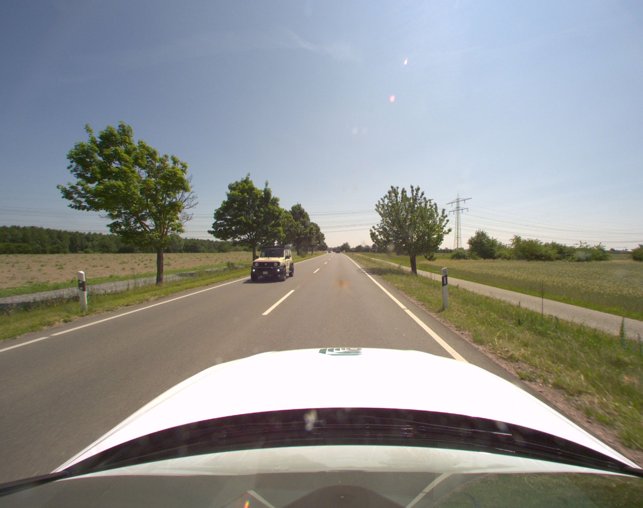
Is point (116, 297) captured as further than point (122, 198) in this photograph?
No

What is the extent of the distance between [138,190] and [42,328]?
918 cm

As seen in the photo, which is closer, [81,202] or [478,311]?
[478,311]

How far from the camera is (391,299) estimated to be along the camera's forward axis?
26.2 feet

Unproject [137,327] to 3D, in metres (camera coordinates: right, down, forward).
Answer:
(-3.64, 1.45, 5.49)

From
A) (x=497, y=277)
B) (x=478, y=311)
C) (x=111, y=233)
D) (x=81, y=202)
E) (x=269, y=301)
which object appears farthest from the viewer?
(x=497, y=277)

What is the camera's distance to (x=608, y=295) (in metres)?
11.2

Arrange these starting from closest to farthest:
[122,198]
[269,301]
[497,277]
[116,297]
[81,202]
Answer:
[269,301], [116,297], [122,198], [81,202], [497,277]

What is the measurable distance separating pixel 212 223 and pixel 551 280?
95.5 feet

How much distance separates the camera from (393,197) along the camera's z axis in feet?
65.1

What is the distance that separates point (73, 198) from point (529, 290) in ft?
83.1

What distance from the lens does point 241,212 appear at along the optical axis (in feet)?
90.3

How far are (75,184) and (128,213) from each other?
11.5ft

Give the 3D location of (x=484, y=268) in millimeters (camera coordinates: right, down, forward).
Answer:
(16754, 1464, 25809)

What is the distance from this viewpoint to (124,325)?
5801 millimetres

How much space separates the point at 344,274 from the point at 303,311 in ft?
31.9

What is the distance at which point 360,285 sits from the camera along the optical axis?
11.3 m

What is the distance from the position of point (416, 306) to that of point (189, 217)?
1477 centimetres

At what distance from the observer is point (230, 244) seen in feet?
94.3

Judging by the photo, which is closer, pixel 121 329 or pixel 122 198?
pixel 121 329

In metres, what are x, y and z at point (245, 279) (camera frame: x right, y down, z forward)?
(-4.17, 1.37, 14.86)

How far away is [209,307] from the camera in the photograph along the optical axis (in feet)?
24.3

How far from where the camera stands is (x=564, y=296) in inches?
508
